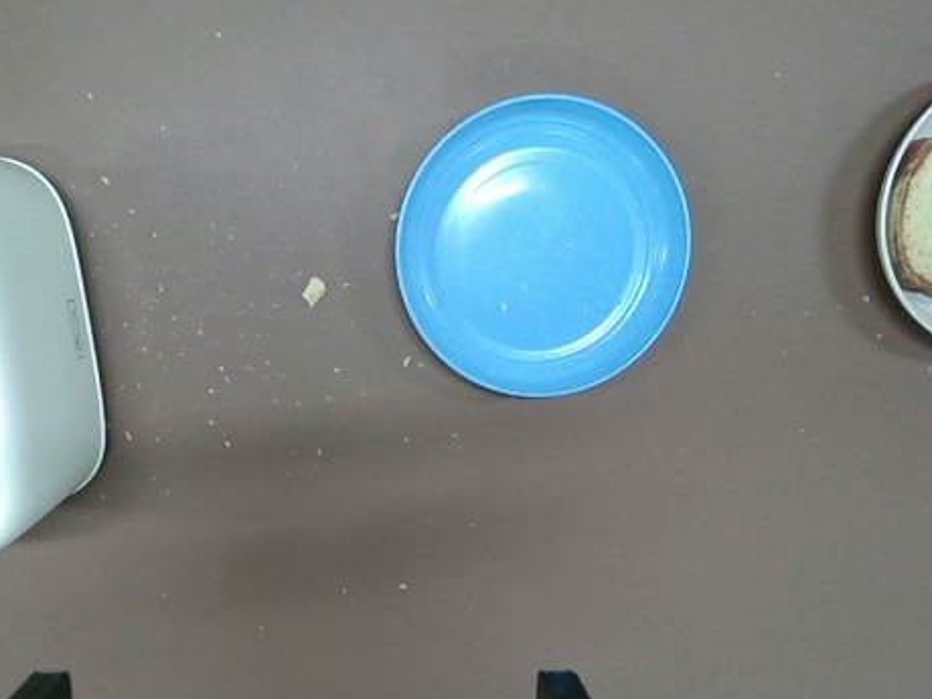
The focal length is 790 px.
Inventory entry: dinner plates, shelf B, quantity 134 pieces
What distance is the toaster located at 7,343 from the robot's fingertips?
304 millimeters
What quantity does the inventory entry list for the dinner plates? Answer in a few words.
134 pieces
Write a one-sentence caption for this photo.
A blue plate on a crumb-strewn tabletop, seen from above.
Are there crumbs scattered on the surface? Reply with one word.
Yes
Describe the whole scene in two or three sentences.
A round blue plate sits on a brownish-grey surface scattered with pale crumbs. At the left edge is part of a smooth silver-grey object with rounded corners, and at the right edge is part of a white plate holding sliced bread. Two dark tips, probably the gripper's, show along the bottom edge.
